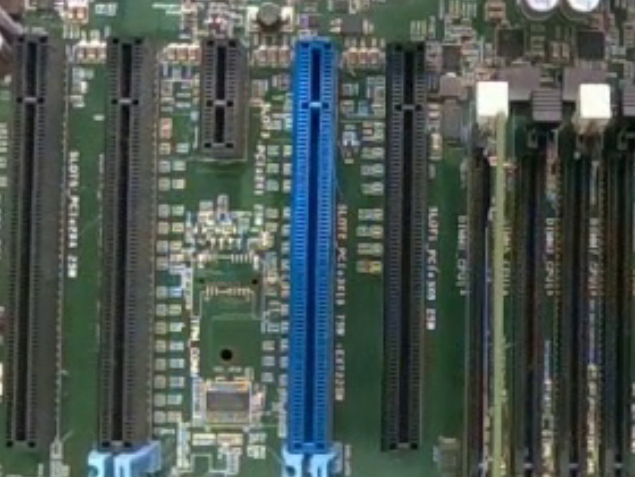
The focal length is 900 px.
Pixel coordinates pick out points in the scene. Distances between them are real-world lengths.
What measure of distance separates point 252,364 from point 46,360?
0.045 m

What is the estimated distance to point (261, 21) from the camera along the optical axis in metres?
0.211

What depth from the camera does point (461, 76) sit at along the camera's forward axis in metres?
0.206

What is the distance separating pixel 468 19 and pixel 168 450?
0.121 m

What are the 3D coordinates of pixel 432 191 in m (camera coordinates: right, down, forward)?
(0.027, -0.011, 0.205)

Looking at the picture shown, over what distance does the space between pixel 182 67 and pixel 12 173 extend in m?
0.044

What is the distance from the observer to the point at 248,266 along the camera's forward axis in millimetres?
209

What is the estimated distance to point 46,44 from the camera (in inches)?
8.20

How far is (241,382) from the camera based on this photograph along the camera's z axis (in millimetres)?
208

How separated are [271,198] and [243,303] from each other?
0.081 ft

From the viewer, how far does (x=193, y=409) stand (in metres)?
0.209

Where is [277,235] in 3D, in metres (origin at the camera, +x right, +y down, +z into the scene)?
(-0.009, -0.001, 0.209)

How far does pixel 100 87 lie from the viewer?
21.4 centimetres

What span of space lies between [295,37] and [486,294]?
0.074 meters

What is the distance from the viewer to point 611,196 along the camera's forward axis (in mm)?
200

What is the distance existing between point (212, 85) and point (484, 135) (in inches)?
2.48

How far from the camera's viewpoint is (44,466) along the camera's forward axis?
0.696ft

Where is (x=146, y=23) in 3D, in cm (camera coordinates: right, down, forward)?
(-3.9, -4.9, 21.3)
